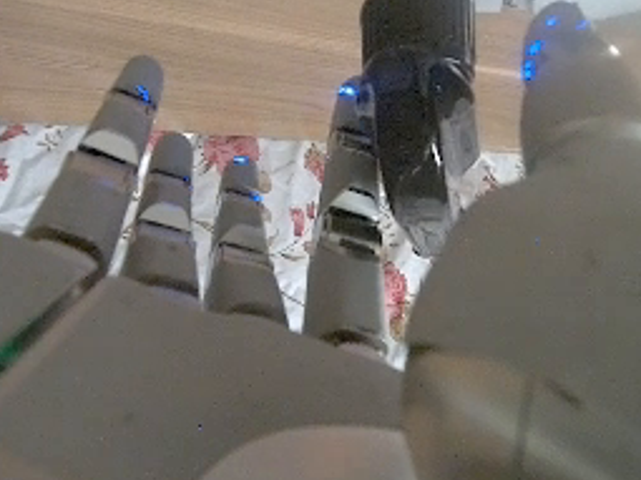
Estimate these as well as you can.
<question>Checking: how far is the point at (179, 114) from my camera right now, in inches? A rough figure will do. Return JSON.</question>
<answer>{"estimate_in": 21}</answer>
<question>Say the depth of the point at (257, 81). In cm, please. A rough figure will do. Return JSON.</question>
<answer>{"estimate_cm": 50}</answer>
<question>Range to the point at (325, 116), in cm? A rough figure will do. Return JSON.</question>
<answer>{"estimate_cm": 58}</answer>
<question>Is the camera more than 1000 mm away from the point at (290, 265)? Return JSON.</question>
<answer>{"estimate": false}</answer>
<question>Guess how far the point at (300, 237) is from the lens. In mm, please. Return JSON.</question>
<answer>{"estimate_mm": 576}</answer>
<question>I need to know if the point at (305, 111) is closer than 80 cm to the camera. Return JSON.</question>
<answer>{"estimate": true}</answer>
